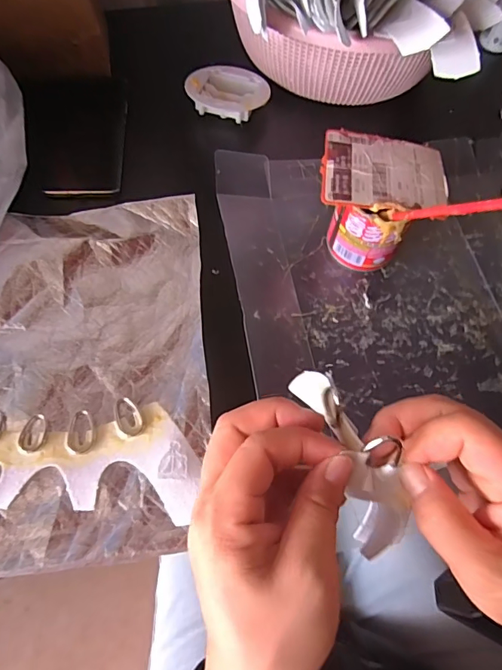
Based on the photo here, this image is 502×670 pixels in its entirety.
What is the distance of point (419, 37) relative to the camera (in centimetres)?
36.7

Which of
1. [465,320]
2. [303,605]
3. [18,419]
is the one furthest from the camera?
[465,320]

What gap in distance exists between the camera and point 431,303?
15.48 inches

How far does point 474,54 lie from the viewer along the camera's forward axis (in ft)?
1.258

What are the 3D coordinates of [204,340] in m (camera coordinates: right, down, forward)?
(-0.038, 0.005, 0.365)

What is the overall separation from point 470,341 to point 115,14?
560 millimetres

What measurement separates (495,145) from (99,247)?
410 millimetres

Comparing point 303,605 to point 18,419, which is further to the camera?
point 18,419

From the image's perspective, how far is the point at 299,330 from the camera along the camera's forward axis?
14.84 inches

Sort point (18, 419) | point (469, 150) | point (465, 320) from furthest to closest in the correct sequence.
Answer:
point (469, 150) > point (465, 320) > point (18, 419)

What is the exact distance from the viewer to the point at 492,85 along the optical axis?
542mm

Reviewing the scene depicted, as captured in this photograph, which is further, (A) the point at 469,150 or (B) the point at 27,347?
(A) the point at 469,150

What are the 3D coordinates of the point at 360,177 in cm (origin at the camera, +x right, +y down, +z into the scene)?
(8.8, -12.6, 35.9)

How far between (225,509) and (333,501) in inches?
1.95

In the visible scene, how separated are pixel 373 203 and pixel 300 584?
27.5 cm

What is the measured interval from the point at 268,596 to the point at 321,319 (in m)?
0.248

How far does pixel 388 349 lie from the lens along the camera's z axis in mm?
374

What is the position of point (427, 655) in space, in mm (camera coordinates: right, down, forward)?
(151, 273, 382)

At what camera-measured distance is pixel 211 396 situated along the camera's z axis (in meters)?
0.343

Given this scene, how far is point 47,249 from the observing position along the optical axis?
0.392 meters

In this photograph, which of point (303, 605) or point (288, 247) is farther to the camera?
point (288, 247)

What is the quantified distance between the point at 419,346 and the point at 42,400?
1.002 feet

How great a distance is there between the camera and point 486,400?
0.358m
